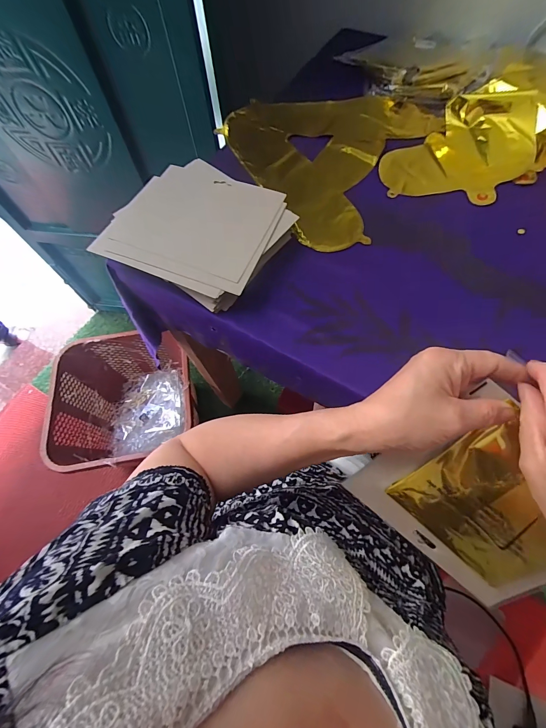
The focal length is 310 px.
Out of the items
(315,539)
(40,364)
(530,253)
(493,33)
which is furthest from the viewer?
(40,364)

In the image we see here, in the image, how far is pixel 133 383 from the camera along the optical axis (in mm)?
1171

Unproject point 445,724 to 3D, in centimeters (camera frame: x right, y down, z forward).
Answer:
(10.6, 22.1, 18.8)

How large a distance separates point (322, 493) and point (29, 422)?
1527 millimetres

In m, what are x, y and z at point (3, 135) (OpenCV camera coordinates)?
(-0.652, -0.554, 0.744)

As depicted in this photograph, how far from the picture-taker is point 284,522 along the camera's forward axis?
0.910 ft

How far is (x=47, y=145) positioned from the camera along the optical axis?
74.9 cm

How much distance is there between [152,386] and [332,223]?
0.937 m

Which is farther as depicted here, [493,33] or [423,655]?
[493,33]

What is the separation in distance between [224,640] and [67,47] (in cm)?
87.6

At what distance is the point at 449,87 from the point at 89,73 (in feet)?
2.203

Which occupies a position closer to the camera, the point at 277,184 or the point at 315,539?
the point at 315,539

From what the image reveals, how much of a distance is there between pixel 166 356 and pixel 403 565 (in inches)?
38.13

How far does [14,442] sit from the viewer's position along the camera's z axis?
1335 mm

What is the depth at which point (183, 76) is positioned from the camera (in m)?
0.563

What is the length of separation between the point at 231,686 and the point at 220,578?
0.047 metres

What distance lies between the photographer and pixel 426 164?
509 millimetres

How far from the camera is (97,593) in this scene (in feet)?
0.528

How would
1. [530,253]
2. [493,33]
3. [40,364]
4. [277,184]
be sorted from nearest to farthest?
[530,253]
[277,184]
[493,33]
[40,364]

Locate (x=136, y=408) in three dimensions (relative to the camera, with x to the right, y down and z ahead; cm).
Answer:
(-50.5, 16.6, 113.9)

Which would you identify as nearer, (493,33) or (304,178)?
(304,178)

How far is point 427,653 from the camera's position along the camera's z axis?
0.226 metres

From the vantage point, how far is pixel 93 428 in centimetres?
101.8
